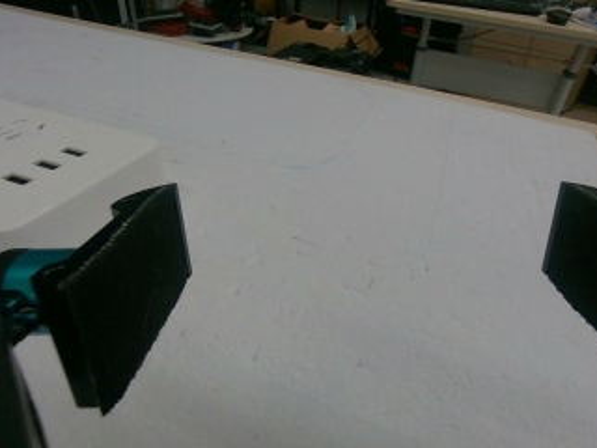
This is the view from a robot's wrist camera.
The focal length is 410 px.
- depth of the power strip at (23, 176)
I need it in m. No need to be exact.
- 0.18 metres.
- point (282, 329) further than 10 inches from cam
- Nope.
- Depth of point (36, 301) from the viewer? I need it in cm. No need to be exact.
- 6 centimetres.
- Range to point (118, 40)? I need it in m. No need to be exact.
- 0.47 metres.
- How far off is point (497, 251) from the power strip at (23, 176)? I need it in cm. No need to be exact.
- 22 centimetres.
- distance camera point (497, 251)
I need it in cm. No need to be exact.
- 20 centimetres.
